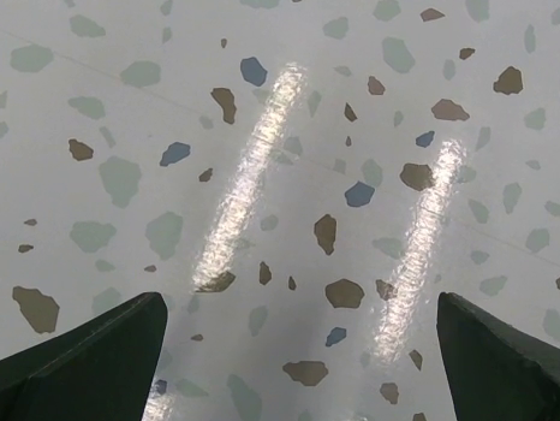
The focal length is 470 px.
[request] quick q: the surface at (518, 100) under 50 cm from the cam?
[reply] Yes
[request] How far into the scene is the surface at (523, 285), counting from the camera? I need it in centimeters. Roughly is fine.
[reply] 23 cm
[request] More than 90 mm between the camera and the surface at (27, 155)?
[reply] Yes
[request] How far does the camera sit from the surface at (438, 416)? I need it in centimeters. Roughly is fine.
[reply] 22 cm
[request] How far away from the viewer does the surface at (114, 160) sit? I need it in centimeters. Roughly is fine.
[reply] 23 cm
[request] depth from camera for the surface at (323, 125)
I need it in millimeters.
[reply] 238 mm
